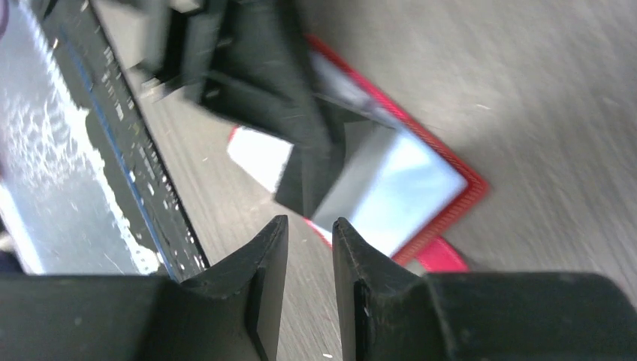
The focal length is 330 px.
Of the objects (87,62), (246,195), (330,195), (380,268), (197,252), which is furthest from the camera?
(87,62)

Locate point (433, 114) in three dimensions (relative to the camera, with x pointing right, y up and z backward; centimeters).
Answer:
(6.5, 3.8, -17.7)

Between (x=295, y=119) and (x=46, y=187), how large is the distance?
1.638 feet

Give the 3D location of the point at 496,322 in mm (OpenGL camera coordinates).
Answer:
(18, -13, -31)

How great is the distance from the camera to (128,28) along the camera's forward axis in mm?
302

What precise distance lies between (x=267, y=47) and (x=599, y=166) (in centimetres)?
16.3

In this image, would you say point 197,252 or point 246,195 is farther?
point 197,252

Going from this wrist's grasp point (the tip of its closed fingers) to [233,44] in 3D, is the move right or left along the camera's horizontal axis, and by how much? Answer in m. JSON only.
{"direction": "left", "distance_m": 0.037}

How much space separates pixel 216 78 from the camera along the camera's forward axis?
6.50 inches

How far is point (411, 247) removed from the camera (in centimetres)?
19.9

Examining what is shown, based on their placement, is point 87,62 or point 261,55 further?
point 87,62

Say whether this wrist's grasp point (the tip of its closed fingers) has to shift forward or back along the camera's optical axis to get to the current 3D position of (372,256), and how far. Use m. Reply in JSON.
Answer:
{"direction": "back", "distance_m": 0.055}

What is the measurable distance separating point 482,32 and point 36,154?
0.591m

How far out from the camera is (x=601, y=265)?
0.502 ft

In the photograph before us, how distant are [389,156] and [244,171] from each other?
0.127 m

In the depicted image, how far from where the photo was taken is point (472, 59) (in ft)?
0.531

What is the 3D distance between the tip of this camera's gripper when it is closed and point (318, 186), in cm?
6.3

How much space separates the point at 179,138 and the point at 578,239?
0.298 m

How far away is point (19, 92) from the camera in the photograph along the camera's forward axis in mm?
457

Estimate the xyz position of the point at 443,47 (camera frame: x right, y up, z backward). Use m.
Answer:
(0.067, 0.071, -0.167)

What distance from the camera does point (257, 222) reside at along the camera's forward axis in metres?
0.270

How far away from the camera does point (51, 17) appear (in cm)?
36.5

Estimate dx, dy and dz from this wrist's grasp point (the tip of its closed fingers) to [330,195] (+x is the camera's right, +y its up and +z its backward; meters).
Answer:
(0.013, 0.011, -0.061)

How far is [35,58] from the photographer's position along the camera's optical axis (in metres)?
0.407

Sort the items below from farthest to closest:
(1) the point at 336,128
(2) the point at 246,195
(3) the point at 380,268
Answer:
1. (2) the point at 246,195
2. (1) the point at 336,128
3. (3) the point at 380,268

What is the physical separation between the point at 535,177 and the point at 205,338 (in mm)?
169

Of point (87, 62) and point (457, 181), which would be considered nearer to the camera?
point (457, 181)
